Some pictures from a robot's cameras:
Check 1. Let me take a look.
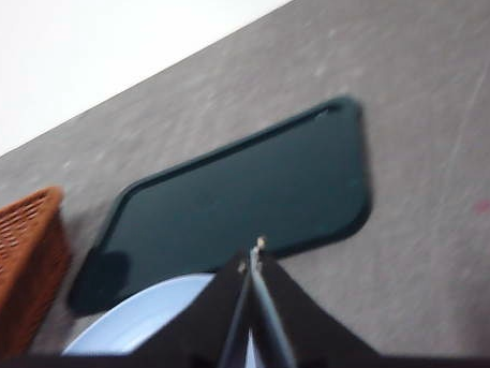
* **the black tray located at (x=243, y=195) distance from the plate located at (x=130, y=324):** 0.134 m.
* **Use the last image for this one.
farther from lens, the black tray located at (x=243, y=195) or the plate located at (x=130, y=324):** The black tray.
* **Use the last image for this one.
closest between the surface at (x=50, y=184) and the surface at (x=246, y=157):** The surface at (x=246, y=157).
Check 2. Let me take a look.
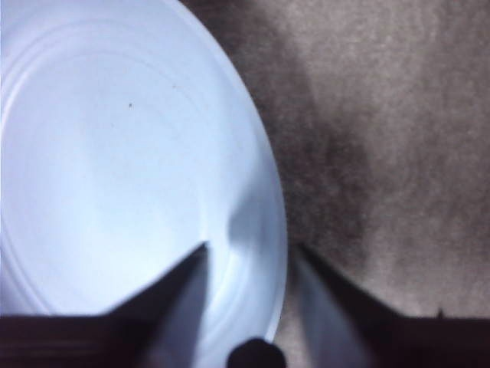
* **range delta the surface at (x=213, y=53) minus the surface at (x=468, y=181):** 0.022 m.
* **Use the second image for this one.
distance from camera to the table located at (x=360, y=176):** 0.122 m.
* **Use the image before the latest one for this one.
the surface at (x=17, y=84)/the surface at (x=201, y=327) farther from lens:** The surface at (x=17, y=84).
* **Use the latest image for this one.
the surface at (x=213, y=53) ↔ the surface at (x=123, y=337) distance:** 0.105 m.
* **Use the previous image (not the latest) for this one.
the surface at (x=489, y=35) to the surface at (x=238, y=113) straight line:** 0.251 m.
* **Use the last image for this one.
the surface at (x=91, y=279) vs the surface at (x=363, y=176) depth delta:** 0.036 m.
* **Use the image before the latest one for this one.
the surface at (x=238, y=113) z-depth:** 0.524 m.
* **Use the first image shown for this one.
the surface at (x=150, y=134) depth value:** 0.623 m.
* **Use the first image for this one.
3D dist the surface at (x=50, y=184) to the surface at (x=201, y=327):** 0.659 m.
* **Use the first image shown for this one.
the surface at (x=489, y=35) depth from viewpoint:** 0.381 m.
